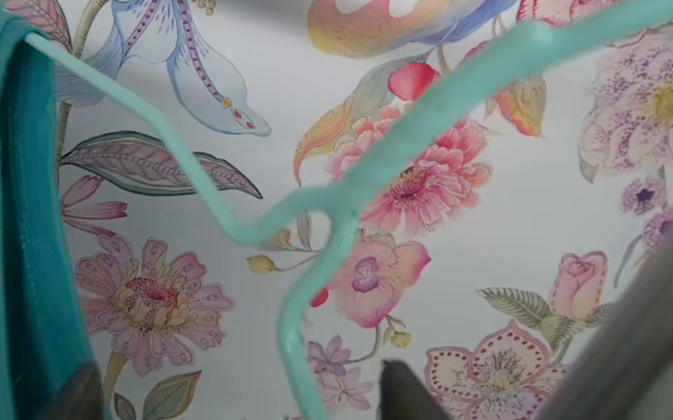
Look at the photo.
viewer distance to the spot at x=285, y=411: 21.1 inches
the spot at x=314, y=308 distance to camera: 18.6 inches
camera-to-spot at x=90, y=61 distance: 12.3 inches
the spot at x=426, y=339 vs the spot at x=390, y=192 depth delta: 3.6 inches
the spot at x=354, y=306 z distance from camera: 18.8 inches
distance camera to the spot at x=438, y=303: 19.4 inches
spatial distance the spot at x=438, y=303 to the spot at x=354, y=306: 3.1 inches
